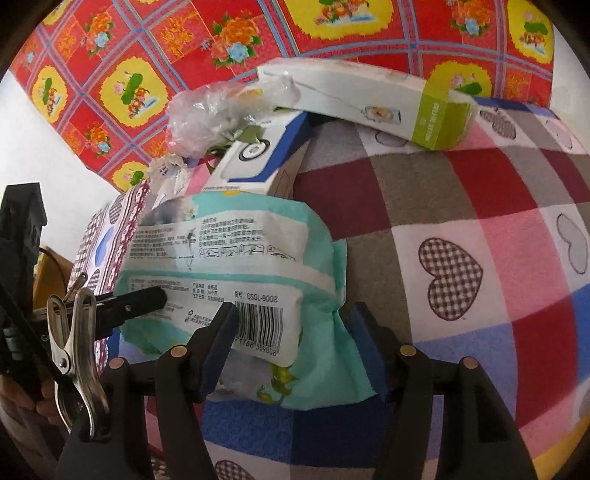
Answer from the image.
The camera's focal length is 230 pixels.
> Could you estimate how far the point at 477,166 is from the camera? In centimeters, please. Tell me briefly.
Looks like 14 cm.
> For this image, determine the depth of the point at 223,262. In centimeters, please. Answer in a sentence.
I'd estimate 13 cm.
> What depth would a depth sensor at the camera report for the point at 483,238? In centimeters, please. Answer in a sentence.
That's 12 cm.
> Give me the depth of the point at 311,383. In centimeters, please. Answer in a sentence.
I'd say 9 cm.
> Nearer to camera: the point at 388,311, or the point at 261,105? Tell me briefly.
the point at 388,311
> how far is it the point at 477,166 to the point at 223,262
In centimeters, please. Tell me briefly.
Looks like 22 cm.
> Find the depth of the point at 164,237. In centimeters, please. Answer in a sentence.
I'd say 16 cm.
